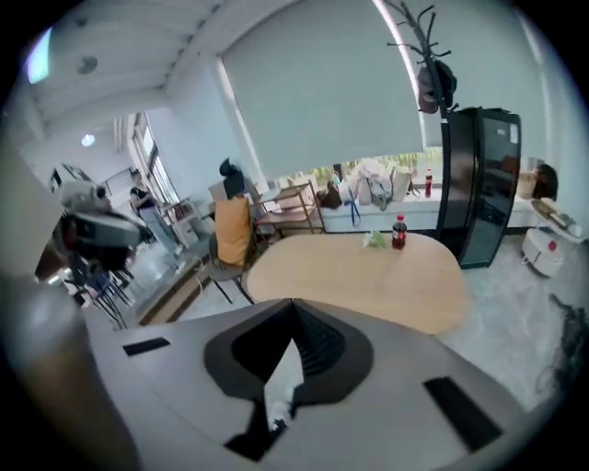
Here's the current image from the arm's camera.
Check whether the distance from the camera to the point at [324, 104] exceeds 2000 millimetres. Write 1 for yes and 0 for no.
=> 0
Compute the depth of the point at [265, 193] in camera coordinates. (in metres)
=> Maybe 1.348 metres.
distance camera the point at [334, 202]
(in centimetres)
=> I'd say 126.6 centimetres.
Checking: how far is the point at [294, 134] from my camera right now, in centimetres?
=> Close to 125.0 centimetres.
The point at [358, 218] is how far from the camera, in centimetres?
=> It's 125.6 centimetres away.
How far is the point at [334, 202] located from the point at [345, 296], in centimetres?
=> Around 96.9 centimetres, point to point.
